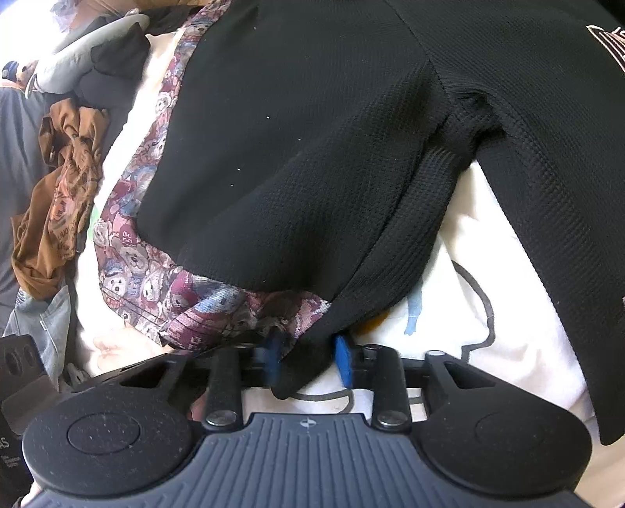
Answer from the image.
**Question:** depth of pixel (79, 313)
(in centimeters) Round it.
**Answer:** 30 centimeters

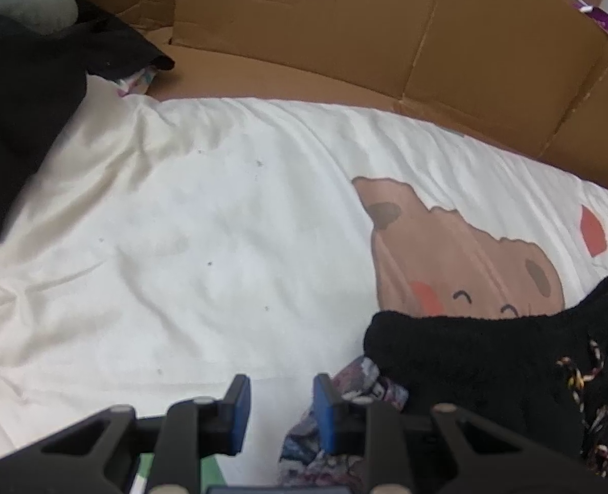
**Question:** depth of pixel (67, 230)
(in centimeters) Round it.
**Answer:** 20 centimeters

